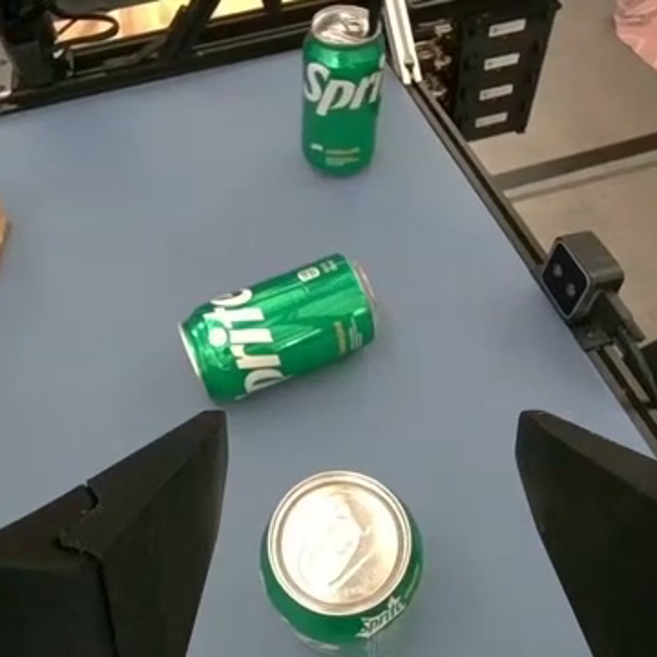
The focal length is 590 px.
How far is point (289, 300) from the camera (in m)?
0.373
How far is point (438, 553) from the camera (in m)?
0.341
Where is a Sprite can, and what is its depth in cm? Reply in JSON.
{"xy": [342, 539], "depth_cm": 22.6}
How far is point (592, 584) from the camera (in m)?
0.083
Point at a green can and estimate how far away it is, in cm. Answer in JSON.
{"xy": [342, 52], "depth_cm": 43.9}
